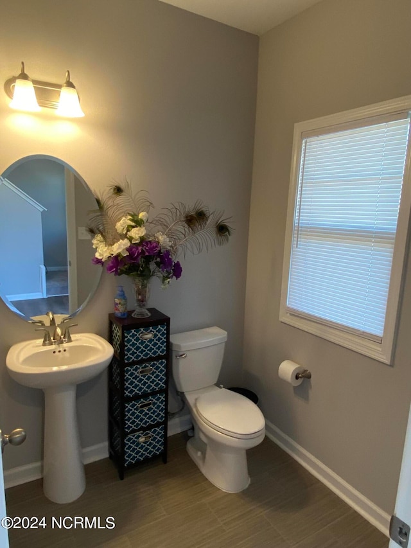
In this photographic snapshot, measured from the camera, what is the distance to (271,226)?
8.21 ft

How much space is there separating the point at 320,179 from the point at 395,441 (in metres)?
1.44

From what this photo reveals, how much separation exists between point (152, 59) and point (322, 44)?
0.97 metres

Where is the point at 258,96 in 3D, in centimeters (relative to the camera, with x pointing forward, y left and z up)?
(254, -37, 124)

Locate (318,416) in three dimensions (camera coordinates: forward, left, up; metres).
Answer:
(2.22, -0.69, -0.87)

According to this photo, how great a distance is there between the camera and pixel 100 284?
2176 mm

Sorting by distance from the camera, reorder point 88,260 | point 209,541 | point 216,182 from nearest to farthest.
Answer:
1. point 209,541
2. point 88,260
3. point 216,182

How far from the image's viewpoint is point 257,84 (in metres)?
2.53

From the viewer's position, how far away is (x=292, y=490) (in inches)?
84.0

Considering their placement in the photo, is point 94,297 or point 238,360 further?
point 238,360

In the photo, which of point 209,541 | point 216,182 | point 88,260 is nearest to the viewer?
point 209,541

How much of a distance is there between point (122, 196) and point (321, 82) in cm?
131

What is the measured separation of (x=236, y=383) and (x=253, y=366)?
9.1 inches

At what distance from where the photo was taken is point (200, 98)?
7.66 feet

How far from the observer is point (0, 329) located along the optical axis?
191 centimetres

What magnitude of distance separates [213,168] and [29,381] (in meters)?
1.68

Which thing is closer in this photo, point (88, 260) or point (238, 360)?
point (88, 260)

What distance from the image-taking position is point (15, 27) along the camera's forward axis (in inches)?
69.2

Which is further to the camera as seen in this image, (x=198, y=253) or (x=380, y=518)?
(x=198, y=253)

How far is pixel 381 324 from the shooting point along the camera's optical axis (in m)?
1.84

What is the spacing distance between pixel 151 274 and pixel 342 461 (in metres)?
1.54

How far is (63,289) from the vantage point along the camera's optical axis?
206 cm

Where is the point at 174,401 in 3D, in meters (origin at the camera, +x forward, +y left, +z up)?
(2.56, 0.21, -0.90)
